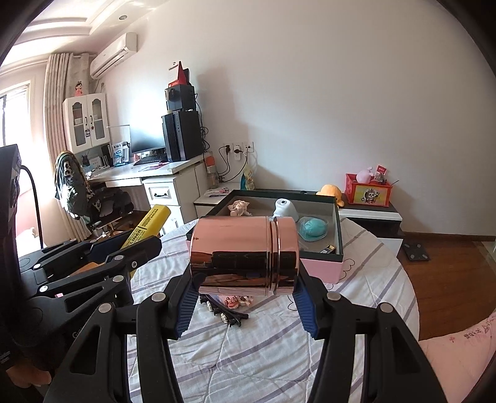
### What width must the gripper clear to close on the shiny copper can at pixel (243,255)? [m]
0.054 m.

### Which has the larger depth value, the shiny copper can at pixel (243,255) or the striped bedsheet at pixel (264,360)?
The striped bedsheet.

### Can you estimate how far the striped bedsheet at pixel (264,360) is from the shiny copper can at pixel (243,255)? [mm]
182 mm.

